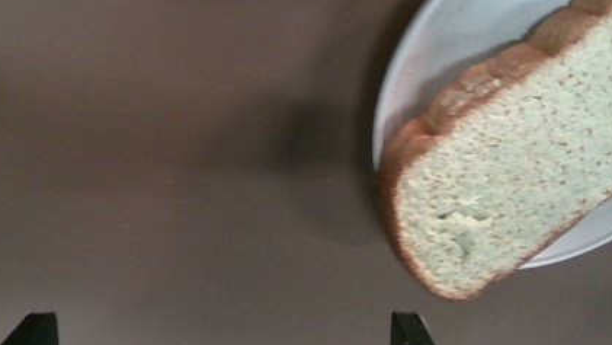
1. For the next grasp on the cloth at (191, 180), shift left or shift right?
Not in frame
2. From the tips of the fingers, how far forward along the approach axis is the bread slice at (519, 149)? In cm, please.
About 9.3 cm
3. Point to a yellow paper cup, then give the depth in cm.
Not in frame
